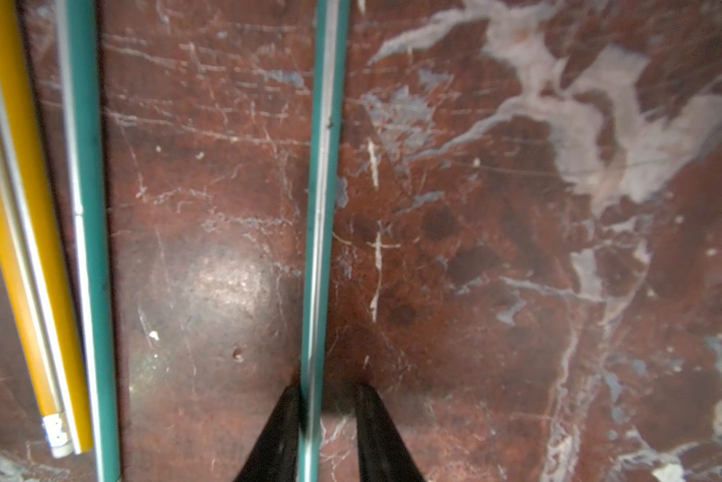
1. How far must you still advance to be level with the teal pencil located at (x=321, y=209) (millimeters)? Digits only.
10
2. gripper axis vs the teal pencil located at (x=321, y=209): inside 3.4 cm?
nope
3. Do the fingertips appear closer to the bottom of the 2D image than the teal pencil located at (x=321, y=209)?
yep
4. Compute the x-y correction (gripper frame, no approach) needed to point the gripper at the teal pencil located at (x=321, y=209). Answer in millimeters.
3 left; 61 up
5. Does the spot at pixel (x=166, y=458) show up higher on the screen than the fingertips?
nope
